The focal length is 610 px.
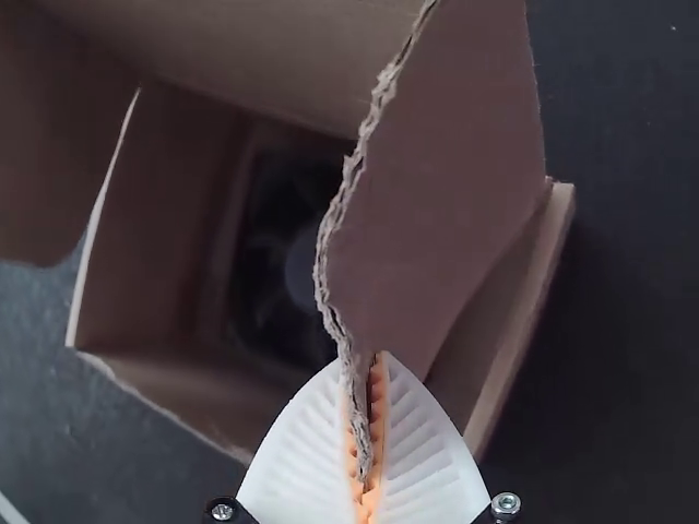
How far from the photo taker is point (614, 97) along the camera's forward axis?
9.44 inches

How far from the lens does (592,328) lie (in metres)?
0.243

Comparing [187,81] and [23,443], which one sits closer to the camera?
[187,81]

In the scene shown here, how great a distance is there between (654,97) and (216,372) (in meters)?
0.243

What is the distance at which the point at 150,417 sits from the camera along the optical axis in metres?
0.327

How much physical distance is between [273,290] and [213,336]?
1.97 inches

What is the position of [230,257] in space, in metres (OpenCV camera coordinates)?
(-0.062, -0.009, 0.290)

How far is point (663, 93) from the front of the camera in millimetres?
231

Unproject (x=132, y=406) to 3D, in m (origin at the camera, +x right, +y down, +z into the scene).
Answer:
(-0.135, 0.079, 0.332)

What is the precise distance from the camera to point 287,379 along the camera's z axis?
27.7cm

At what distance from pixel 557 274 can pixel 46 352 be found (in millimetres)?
327

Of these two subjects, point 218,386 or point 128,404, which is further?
point 128,404

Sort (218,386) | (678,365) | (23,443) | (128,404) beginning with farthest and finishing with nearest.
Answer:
1. (23,443)
2. (128,404)
3. (218,386)
4. (678,365)

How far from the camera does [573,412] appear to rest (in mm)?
244

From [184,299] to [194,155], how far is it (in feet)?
0.246

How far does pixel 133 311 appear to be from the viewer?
0.870 ft

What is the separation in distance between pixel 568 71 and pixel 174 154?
0.610ft

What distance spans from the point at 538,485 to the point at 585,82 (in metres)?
0.186

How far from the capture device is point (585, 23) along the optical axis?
24.4 cm

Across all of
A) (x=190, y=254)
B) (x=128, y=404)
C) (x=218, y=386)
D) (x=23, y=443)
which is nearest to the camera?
(x=218, y=386)

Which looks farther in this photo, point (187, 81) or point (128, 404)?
point (128, 404)

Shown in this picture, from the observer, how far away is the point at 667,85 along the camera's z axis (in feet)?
0.754

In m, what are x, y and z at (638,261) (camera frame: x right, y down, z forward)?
(0.122, -0.006, 0.236)
